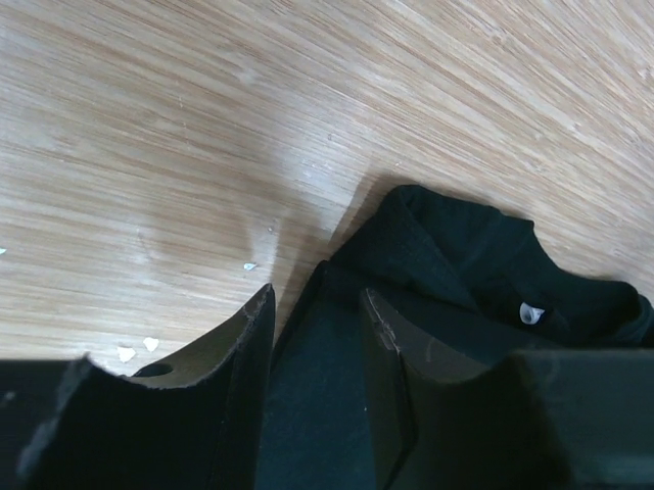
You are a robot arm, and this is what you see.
**Question:** how far is the black cloth near (455, 264) in front of gripper along the direction its pointing
**Answer:** 0.034 m

**Question:** Is the black cloth near (455, 264) to the gripper's left or to its right?
**Answer:** right

